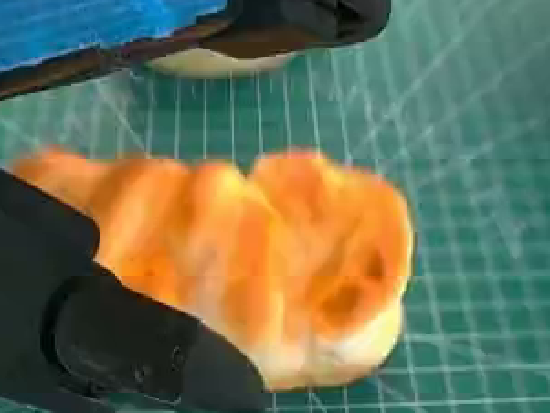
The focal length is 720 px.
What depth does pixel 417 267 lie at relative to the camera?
0.716 ft

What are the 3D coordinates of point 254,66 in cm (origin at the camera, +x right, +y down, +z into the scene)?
(-0.7, -5.1, 26.1)

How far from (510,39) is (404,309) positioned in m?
0.128

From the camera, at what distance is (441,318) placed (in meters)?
0.209

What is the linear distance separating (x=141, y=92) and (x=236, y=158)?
4.6 cm

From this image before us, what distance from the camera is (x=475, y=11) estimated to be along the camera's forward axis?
28.7 cm

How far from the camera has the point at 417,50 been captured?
27.4cm

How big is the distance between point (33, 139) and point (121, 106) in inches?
1.28

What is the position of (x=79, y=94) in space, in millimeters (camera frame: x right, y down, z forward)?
(-70, -40, 255)

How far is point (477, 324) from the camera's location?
0.208 meters

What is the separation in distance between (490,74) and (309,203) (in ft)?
0.416

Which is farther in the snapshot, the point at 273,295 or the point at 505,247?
the point at 505,247

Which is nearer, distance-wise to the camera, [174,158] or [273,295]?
[273,295]

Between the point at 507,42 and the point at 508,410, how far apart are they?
0.480ft

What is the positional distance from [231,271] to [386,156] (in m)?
0.101

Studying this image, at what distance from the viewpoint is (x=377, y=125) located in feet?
0.824

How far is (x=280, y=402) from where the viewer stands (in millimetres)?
192

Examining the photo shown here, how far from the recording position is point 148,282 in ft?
0.519

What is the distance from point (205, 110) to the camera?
25.3 cm

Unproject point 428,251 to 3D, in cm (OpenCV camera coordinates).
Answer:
(4.7, 1.4, 22.2)
